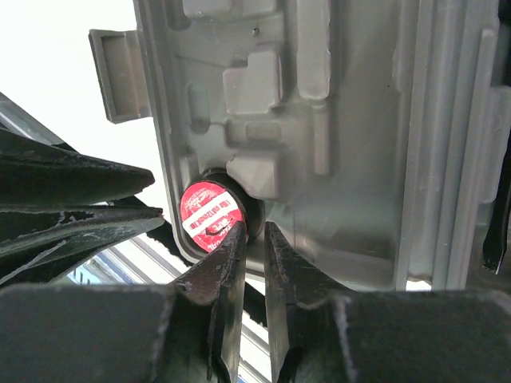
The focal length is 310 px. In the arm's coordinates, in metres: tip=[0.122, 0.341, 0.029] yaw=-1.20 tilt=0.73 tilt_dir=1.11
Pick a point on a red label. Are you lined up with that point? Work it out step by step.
Red label: pixel (210, 211)
Spot straight below the gripper: (269, 214)
Error right in the picture ≈ -0.027 m
Error up in the picture ≈ 0.002 m
Picture right, in the arm's axes = (cos(yaw), sin(yaw)) = (cos(-1.20), sin(-1.20)) = (0.362, -0.932)
Picture up, in the arm's axes = (-sin(yaw), cos(yaw)) = (0.932, 0.362)
Move = error right × picture right + error up × picture up = -0.027 × (0.362, -0.932) + 0.002 × (0.932, 0.362) = (-0.008, 0.026) m
New position = tip + move = (0.122, 0.341) + (-0.008, 0.026) = (0.114, 0.367) m
Length of the move = √((-0.008)² + 0.026²) = 0.027 m
Lined up (within 0.02 m)? 0.027 ≥ 0.02, so no
